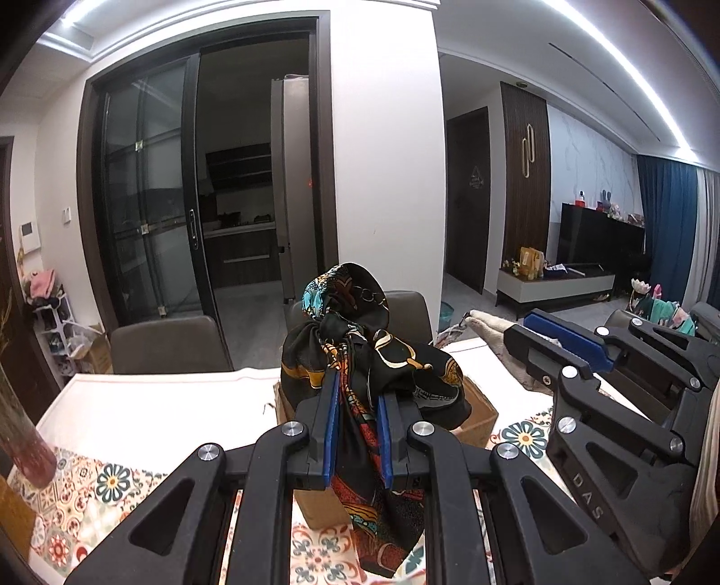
Q1. What depth would a depth sensor at the camera report for the spot at [162, 123]? Tell me briefly.
A1. Measured from the camera, the spot at [162, 123] is 97.3cm away.

Q2. depth of the spot at [300, 408]
Tell me briefly.
A2. Measured from the camera, the spot at [300, 408] is 9.2cm away.

Q3. The spot at [418, 108] vs the spot at [488, 120]: is the first one nearer the camera?
A3. Yep

Q4. Less than 52cm from the camera: is that where the spot at [335, 528] is?
A4. Yep

Q5. Is the camera closer to the spot at [253, 346] than to the spot at [293, 249]?
A5. Nope

Q6. Not the pixel distance, the real one: how far is the spot at [418, 108] from the spot at [253, 346]? Tell me briefly.
A6. Straight-line distance, the spot at [418, 108] to the spot at [253, 346]: 196.2cm.

